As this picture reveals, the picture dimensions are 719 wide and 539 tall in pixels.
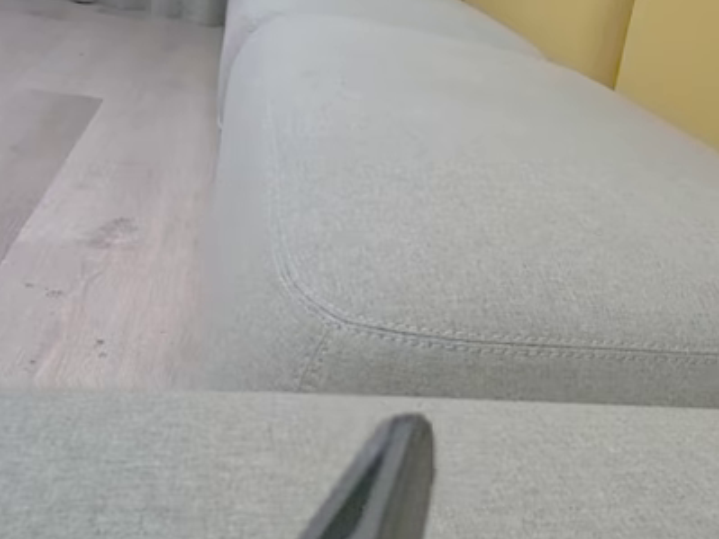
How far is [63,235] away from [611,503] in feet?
4.16

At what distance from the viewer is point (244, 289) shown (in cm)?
55.7

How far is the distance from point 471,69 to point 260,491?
3.015 ft

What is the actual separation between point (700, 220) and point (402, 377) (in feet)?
0.94

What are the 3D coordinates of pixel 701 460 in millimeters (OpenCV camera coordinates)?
(114, 64, 281)

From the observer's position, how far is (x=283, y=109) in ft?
2.78

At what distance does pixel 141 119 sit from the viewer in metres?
2.09

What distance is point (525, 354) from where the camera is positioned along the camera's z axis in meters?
0.46

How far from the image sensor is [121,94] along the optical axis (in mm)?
2286

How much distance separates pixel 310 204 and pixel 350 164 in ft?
0.23

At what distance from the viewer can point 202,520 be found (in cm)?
23.0

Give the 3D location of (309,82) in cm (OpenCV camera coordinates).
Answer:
(-4.4, -18.3, 94.1)

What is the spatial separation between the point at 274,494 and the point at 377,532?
0.17 metres

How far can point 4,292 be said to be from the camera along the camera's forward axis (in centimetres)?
120.9

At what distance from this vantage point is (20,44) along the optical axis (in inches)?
102.76

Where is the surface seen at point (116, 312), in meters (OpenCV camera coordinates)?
(-0.288, 0.058, 1.199)

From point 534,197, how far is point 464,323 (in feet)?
0.54

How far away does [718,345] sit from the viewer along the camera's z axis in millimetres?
485
